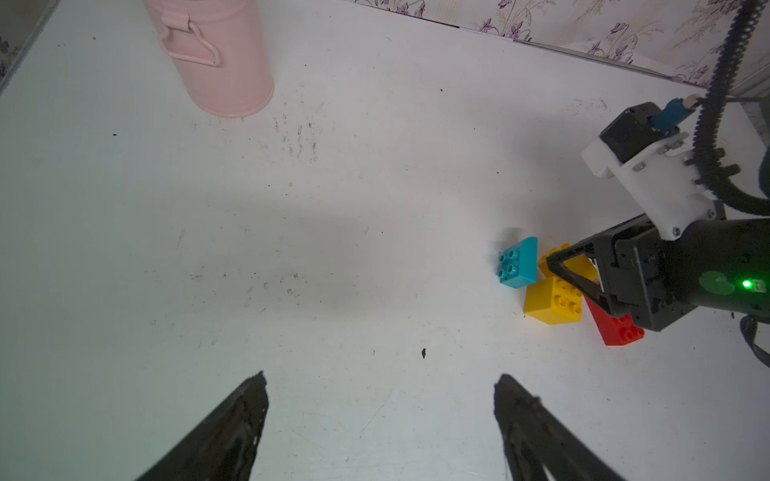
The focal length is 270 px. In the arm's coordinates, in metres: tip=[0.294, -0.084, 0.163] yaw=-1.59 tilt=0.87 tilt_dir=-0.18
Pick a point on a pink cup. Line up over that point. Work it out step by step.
Pink cup: at (221, 59)
Where the gripper would land: (346, 368)
Gap right in the picture ≈ -0.130 m
Gap up in the picture ≈ 0.244 m
Picture right, in the arm's axes = (cos(yaw), sin(yaw)) = (cos(-1.59), sin(-1.59)) = (-0.019, -1.000)
Picture up, in the arm's axes = (-sin(yaw), cos(yaw)) = (1.000, -0.019)
Move = gap right × picture right + gap up × picture up = -0.130 × (-0.019, -1.000) + 0.244 × (1.000, -0.019) = (0.246, 0.125) m
Target = tip + move = (0.294, -0.084) + (0.246, 0.125) = (0.540, 0.041) m
Distance to move = √(0.246² + 0.125²) = 0.276 m
Already lined up (within 0.02 m)? 0.276 ≥ 0.02, so no
